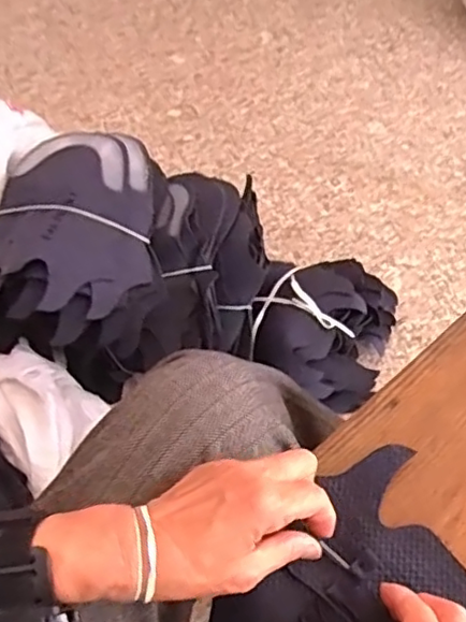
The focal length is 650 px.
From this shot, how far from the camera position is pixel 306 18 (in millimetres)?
1345

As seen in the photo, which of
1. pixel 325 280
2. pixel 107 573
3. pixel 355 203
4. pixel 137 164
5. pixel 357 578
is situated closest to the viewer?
pixel 107 573

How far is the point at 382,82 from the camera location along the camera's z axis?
123.3 centimetres

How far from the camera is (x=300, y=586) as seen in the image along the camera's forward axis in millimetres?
390

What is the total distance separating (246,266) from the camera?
834 mm

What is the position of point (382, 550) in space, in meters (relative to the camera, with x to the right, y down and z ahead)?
(0.097, 0.156, 0.396)

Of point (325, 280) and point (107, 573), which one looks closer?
point (107, 573)

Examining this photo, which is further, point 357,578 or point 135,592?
point 357,578

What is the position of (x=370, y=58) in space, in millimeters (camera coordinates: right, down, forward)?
(259, -447, 1268)

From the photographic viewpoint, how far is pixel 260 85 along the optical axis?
1.28m

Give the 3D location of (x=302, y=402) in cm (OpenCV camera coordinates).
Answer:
(5.8, 7.7, 53.6)

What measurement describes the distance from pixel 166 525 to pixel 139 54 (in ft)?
3.84

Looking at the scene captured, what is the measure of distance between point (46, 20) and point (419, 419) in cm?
121.2

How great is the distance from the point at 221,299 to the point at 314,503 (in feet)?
1.61

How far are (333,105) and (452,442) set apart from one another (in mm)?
899

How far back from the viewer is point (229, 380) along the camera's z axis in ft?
1.43

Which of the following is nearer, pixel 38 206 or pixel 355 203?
pixel 38 206

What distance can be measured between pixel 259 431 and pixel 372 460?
0.264 feet

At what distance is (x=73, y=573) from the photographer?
1.074 feet

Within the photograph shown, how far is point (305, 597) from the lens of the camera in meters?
0.39

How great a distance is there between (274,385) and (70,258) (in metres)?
0.36

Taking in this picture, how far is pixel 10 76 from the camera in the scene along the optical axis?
4.452 ft

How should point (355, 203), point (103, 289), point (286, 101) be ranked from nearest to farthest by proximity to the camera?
point (103, 289), point (355, 203), point (286, 101)
